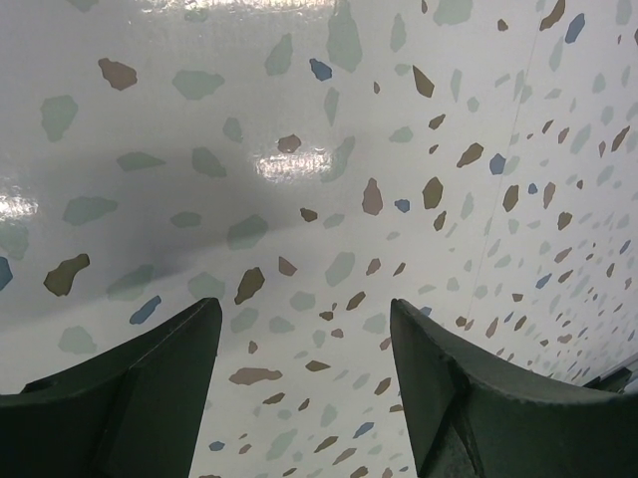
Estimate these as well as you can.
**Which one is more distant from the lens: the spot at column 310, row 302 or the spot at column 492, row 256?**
the spot at column 492, row 256

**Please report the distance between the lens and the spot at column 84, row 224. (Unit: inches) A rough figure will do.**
5in

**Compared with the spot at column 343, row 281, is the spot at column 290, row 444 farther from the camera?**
yes

